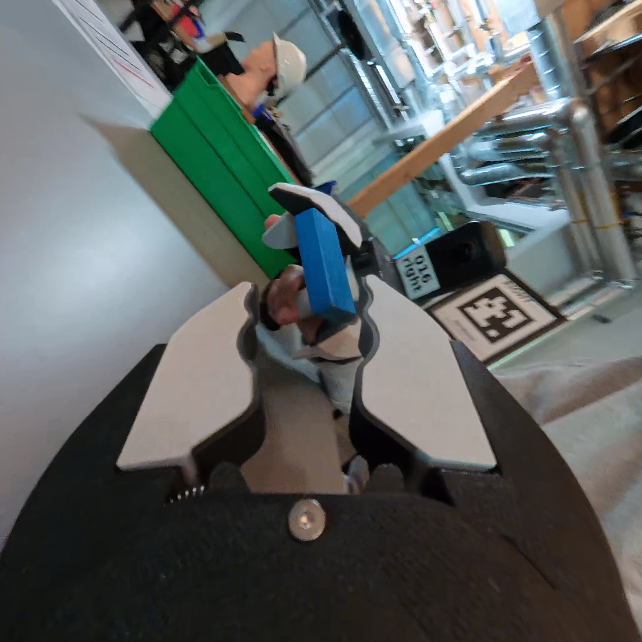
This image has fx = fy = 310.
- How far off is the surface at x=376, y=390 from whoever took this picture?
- 7.9 cm.
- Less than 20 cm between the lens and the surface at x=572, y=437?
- No.
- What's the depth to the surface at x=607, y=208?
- 232.8 cm.
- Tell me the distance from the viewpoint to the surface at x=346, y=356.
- 16.9 cm.
